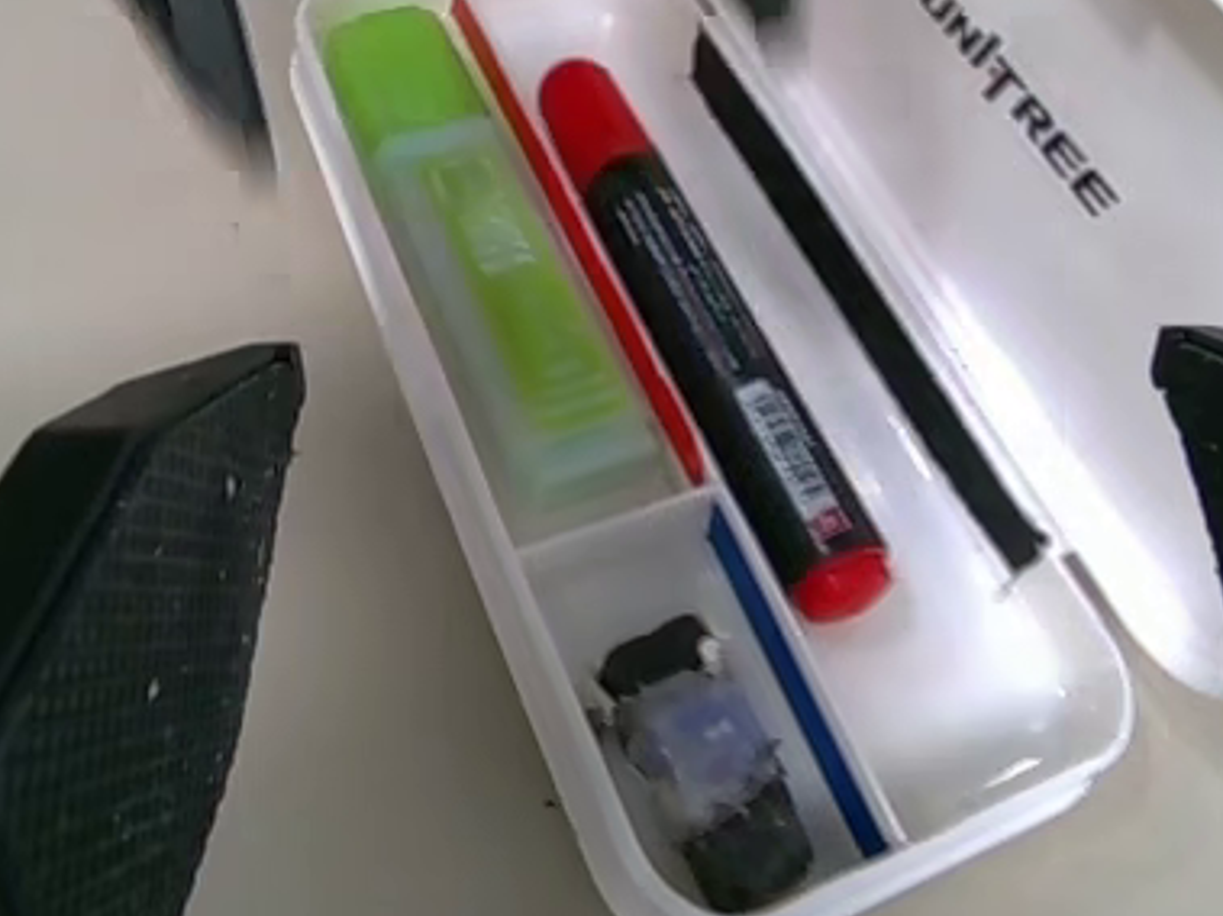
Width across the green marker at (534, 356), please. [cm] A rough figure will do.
3

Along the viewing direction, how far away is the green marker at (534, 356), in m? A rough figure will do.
0.22

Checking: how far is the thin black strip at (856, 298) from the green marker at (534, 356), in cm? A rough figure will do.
7

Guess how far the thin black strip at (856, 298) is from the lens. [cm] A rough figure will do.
25

